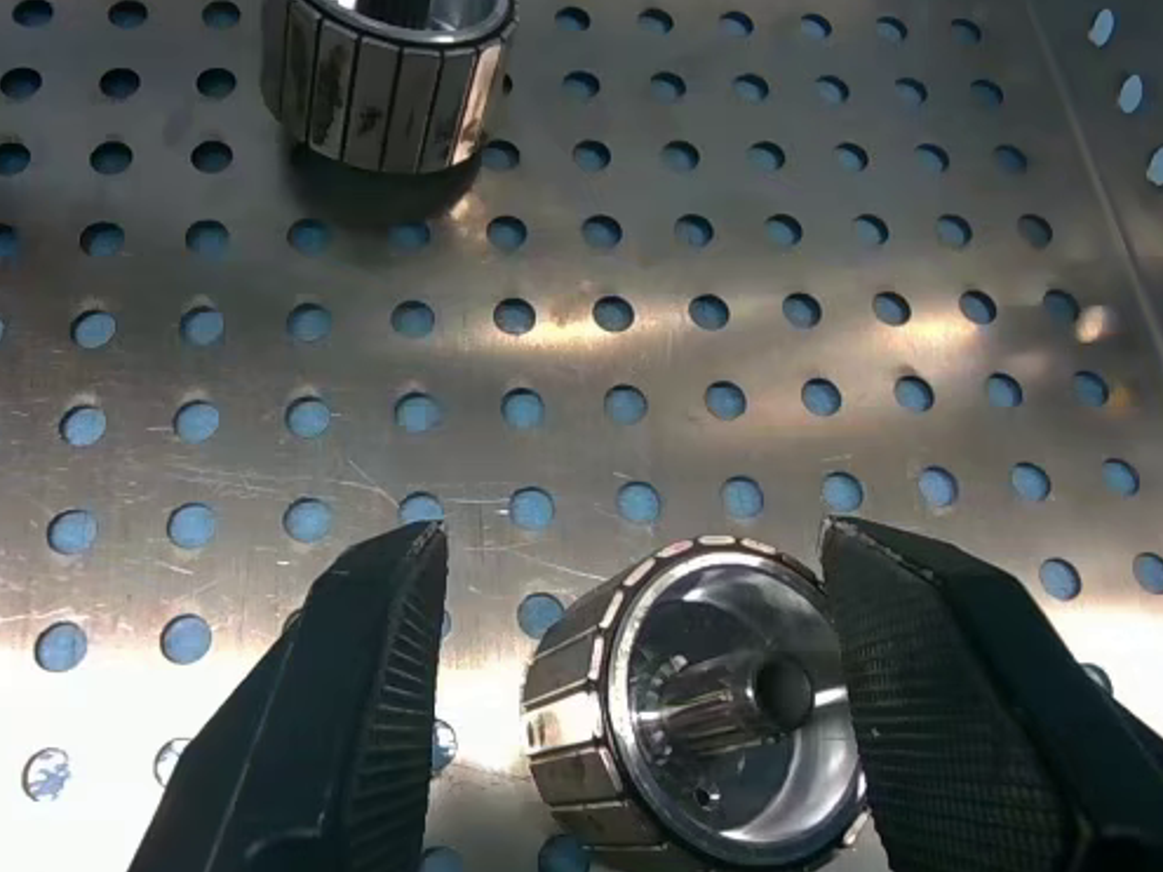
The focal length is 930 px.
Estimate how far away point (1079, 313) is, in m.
0.185
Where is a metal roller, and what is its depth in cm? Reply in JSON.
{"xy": [701, 701], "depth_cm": 10.8}
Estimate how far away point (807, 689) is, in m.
0.106
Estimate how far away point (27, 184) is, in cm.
15.9
